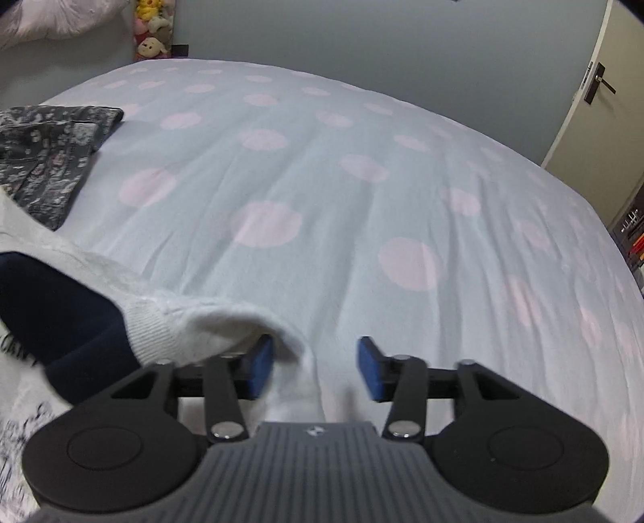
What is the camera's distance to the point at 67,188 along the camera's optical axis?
283 mm

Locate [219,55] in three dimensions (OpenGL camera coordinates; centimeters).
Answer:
(-59.9, 132.8, -144.7)

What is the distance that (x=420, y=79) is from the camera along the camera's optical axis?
1.233 m

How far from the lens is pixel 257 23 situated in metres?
1.265

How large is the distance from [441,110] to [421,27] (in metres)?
0.457

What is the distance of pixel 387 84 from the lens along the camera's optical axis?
131.1 centimetres

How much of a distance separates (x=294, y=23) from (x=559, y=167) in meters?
1.623

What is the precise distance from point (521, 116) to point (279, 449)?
5.641ft

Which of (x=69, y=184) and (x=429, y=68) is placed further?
(x=429, y=68)

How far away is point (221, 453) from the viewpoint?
0.048 metres

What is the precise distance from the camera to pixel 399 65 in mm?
1226

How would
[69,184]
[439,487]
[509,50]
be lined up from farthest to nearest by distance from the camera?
[509,50] → [69,184] → [439,487]

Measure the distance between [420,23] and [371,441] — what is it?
5.468 feet

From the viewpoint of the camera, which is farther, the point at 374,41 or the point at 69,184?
the point at 374,41

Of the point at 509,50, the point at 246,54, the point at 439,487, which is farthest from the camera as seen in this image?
the point at 246,54

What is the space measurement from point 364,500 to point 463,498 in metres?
0.017

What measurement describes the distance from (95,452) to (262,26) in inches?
74.51

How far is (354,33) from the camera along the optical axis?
3.880ft

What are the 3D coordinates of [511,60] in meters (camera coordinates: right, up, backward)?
(0.963, 1.032, -0.974)

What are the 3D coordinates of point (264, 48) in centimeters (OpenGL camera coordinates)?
(-30.0, 126.4, -136.3)

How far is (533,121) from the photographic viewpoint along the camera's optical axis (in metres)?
1.109

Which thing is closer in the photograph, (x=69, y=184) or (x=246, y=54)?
(x=69, y=184)

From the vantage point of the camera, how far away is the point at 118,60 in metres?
1.213
